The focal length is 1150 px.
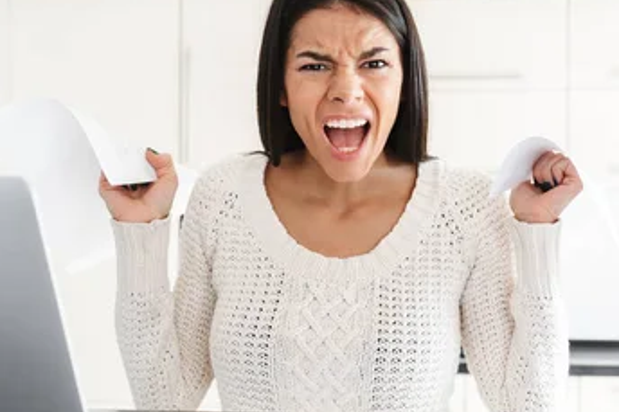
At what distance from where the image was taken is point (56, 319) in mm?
742

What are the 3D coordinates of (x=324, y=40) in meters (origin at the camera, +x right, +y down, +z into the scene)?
(0.02, -0.23, 1.60)

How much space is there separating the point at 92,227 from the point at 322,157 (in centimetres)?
35

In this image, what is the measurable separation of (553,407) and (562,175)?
0.33m

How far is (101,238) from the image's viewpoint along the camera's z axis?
1.45m

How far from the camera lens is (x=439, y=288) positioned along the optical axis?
1583mm

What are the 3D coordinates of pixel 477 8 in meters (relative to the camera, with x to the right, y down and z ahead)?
(0.45, -0.53, 3.14)

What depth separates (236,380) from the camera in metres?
1.60

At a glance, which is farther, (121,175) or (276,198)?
(276,198)

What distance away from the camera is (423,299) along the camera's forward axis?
157 centimetres

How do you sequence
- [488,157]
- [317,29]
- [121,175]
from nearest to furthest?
1. [121,175]
2. [317,29]
3. [488,157]

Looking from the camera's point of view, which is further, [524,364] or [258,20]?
[258,20]

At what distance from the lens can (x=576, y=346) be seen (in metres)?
3.22

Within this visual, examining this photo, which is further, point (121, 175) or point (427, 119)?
point (427, 119)

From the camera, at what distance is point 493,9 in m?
3.13

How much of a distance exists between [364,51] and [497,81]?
160cm

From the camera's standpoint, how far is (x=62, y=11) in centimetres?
324

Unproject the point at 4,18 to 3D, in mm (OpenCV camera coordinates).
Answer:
(-861, -529, 3234)

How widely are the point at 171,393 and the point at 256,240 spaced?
0.25m

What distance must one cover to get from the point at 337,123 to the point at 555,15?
5.64 ft

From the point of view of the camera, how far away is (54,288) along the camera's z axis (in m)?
0.73

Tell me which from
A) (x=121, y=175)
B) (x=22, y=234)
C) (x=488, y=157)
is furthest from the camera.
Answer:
(x=488, y=157)

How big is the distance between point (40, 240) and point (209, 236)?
3.16ft
